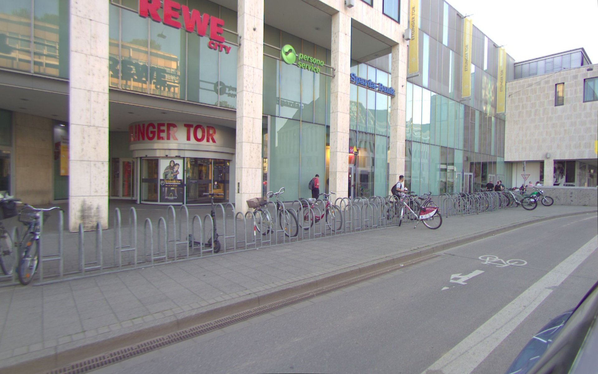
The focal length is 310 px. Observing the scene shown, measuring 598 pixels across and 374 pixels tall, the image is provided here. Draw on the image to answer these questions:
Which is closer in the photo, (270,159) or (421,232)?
(421,232)

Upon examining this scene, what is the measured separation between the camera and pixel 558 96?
117 ft

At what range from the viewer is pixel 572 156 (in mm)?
34928

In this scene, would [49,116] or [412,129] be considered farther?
[412,129]

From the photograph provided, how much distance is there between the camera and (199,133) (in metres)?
15.8

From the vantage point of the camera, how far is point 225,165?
17.6 metres

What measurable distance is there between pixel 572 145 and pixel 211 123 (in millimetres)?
39957

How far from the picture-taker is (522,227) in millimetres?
10242

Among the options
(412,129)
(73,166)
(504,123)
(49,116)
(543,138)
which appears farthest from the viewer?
(504,123)

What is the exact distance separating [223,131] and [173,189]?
392cm

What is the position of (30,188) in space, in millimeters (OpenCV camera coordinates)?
(-12502, 217, 14612)

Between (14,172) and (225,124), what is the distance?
31.6 feet

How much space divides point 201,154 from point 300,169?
17.6 feet

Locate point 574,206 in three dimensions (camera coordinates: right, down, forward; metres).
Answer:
(16.33, 1.28, 18.05)

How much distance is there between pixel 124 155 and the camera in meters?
19.4

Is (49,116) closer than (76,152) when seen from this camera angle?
No

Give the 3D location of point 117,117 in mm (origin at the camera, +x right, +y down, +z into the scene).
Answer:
(-8659, -3092, 15065)

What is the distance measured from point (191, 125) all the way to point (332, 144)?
7148 millimetres

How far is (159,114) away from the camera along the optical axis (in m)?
14.3

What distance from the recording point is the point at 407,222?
1075 centimetres

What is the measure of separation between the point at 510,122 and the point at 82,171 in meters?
45.7

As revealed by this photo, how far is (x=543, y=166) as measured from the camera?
39322mm

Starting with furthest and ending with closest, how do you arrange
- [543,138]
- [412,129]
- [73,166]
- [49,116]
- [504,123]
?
[504,123] → [543,138] → [412,129] → [49,116] → [73,166]
